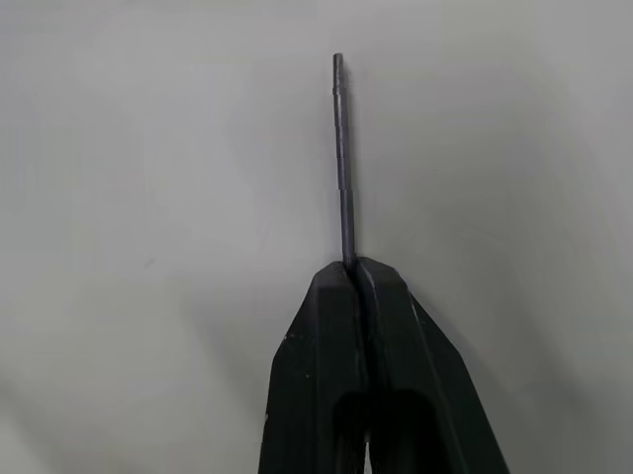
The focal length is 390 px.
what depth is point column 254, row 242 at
110 millimeters

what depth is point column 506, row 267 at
102 millimeters

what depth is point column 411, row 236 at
105 millimeters

